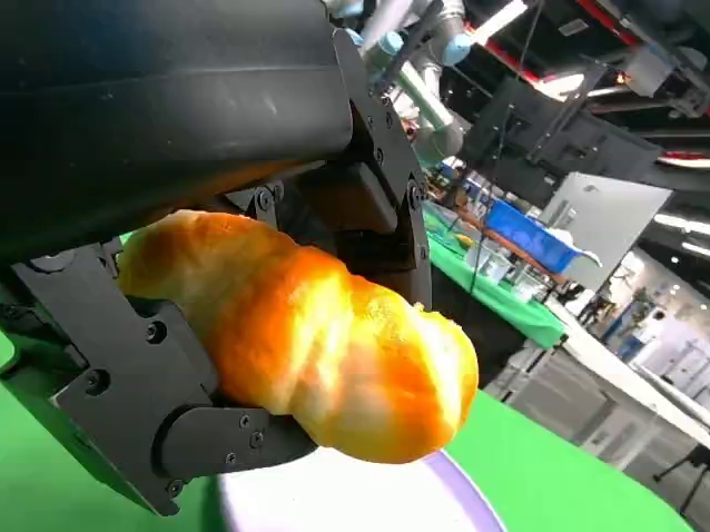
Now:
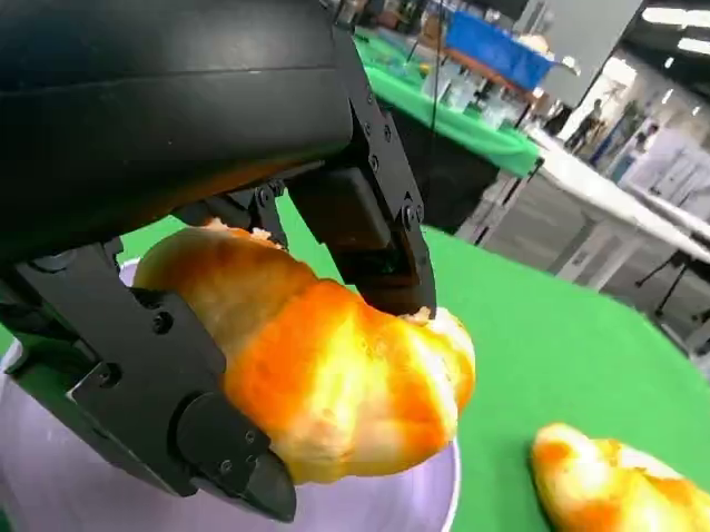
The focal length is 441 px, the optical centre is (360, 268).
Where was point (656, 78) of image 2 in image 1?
[663, 270]
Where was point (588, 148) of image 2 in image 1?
[599, 326]
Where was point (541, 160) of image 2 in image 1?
[565, 337]
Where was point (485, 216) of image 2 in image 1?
[510, 381]
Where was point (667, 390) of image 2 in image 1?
out of view
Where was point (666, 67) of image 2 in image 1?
[673, 262]
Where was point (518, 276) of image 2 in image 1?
[553, 446]
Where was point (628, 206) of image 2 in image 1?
[646, 392]
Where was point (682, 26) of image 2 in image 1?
[686, 229]
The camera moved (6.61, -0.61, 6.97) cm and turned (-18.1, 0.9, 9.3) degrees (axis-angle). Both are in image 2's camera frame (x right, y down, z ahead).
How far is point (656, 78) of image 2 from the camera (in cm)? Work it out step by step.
Match in image 1: (663, 270)
Lens distortion: small
Without the rotation = (663, 270) rotated by (18.1, -0.9, -9.3) degrees = (658, 75)
Parallax in y = 75 - 78 = -3 px, too small to triangulate
Estimated depth: about 438.4 cm
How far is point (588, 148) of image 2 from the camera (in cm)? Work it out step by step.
Match in image 1: (599, 326)
Lens distortion: small
Without the rotation = (599, 326) rotated by (18.1, -0.9, -9.3) degrees = (590, 146)
Parallax in x = 590 - 588 = 2 px, too small to triangulate
Estimated depth: about 466.9 cm
